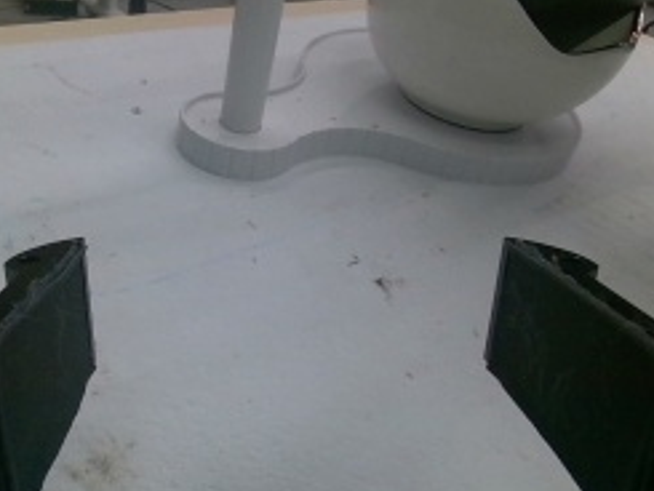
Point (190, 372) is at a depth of 17.7cm.
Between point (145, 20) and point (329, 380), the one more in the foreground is point (329, 380).
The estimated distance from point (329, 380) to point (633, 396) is 12.0cm.
